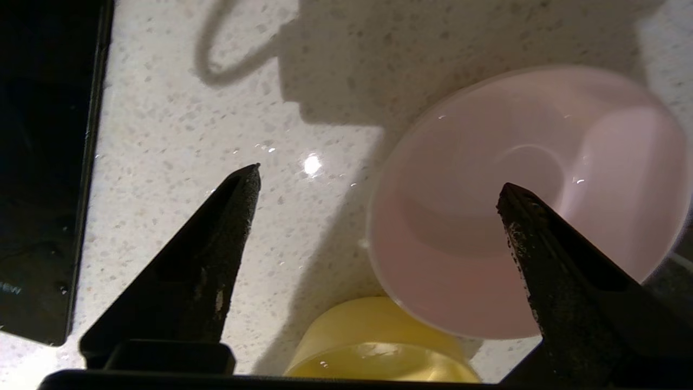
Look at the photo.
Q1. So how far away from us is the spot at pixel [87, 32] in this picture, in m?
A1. 0.164 metres.

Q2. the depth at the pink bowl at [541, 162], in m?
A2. 0.189 metres.

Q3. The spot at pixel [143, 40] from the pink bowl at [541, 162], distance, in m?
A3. 0.211 metres.

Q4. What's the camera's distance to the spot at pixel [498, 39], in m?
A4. 0.165 metres.

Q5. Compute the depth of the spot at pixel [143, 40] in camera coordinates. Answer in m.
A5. 0.166 metres.

